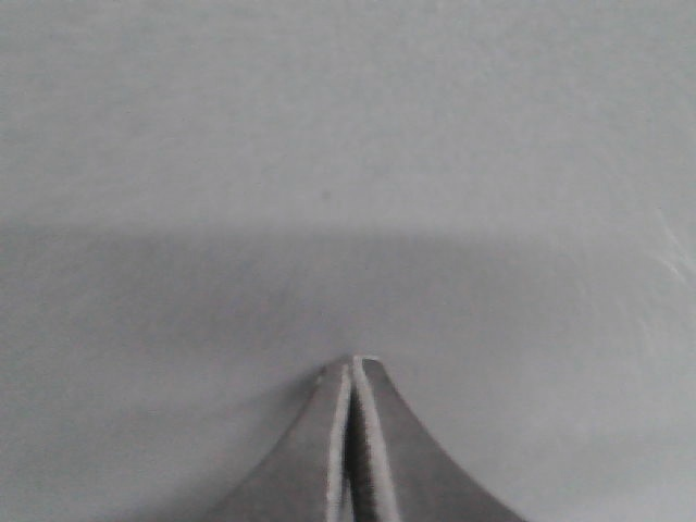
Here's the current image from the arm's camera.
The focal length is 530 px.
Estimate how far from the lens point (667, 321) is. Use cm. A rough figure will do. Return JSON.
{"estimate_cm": 13}
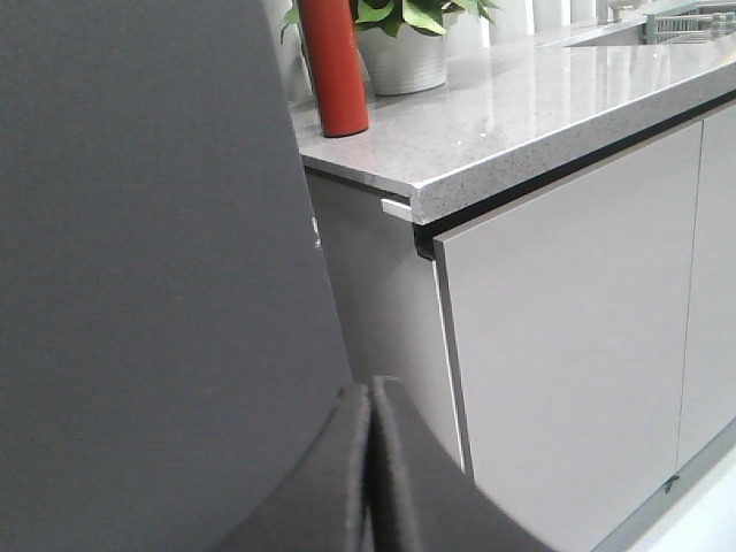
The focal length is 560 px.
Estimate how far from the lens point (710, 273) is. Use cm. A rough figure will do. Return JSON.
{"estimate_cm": 92}
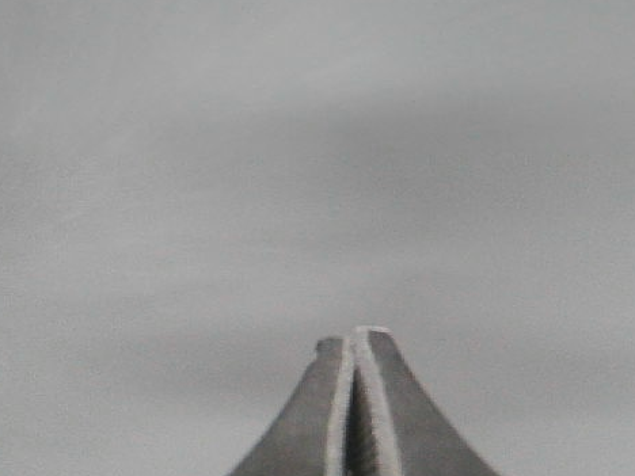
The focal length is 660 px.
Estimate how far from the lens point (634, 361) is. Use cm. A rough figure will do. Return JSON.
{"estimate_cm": 20}
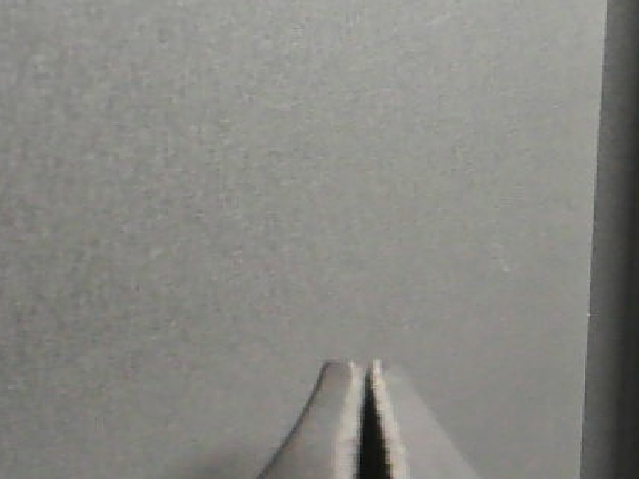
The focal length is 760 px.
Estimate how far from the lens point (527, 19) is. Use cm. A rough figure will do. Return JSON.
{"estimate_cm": 21}
